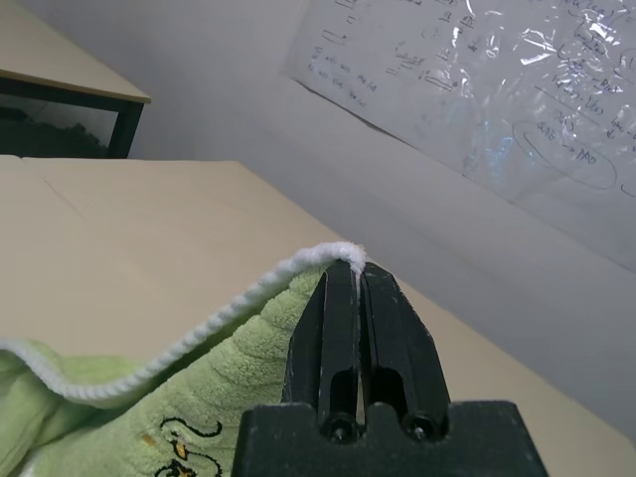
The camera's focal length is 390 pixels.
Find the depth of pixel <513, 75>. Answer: 1048 millimeters
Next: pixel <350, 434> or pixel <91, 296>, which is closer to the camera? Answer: Pixel <350, 434>
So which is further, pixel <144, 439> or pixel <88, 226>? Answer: Pixel <88, 226>
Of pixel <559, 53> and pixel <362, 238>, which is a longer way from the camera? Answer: Pixel <362, 238>
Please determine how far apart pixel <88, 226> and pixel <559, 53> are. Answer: 1153 millimeters
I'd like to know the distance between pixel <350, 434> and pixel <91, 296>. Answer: 529 millimeters
